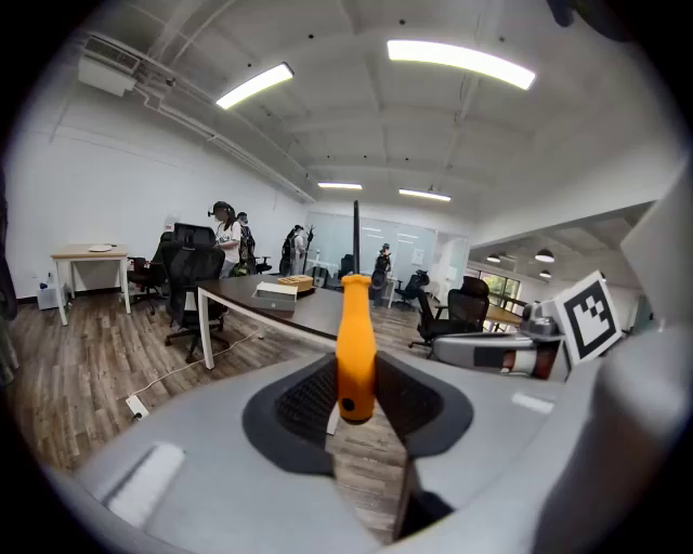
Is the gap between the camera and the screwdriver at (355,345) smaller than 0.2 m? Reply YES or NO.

YES

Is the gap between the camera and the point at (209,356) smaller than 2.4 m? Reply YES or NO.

YES

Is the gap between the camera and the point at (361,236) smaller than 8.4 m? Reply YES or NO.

YES

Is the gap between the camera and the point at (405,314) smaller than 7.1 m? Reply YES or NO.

YES

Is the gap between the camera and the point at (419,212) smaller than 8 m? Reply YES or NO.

YES

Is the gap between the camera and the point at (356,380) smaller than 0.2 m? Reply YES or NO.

YES

